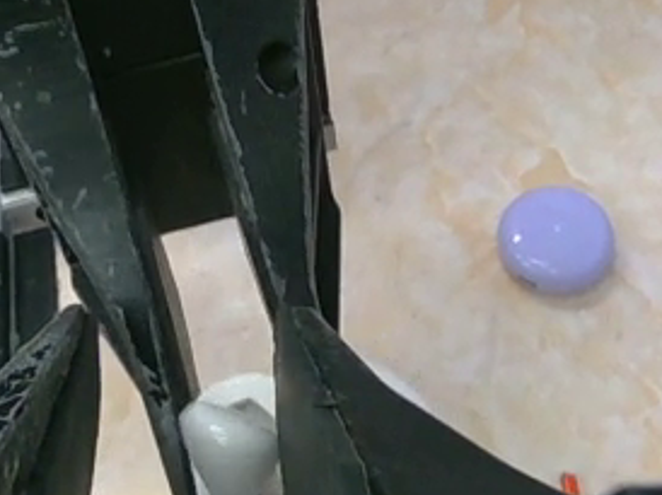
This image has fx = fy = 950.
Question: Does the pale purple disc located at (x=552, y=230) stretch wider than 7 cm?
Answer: No

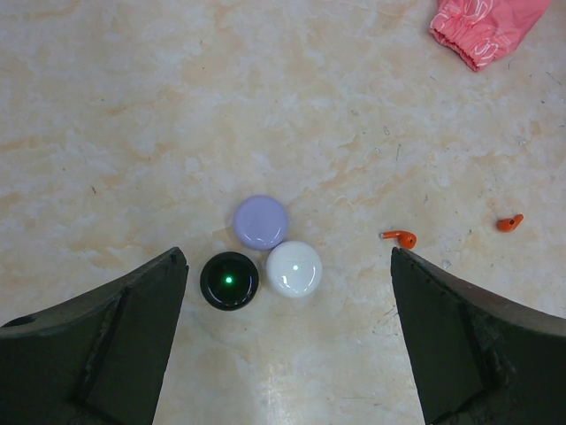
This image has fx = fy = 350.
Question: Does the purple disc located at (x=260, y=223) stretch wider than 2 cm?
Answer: Yes

